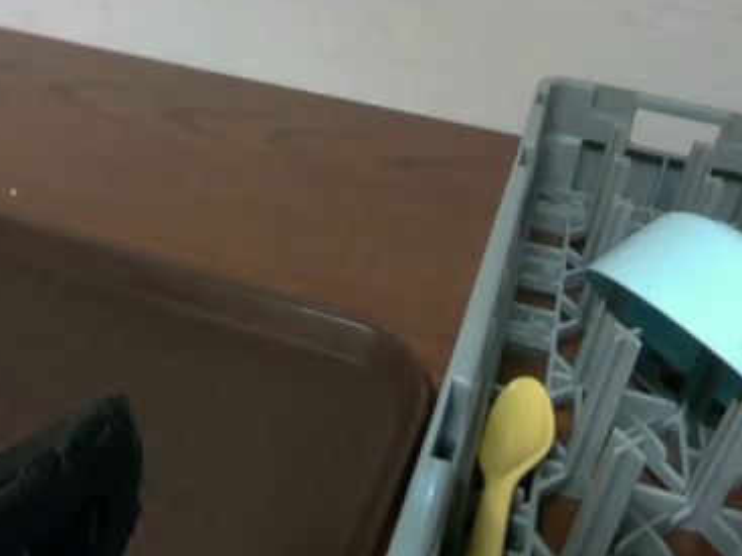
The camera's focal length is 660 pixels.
What is the lateral distance, with direction, from the gripper tips to the yellow spoon? Use millimeters. Tell me briefly.
The TCP must translate sideways to align with the yellow spoon, by 28mm right.
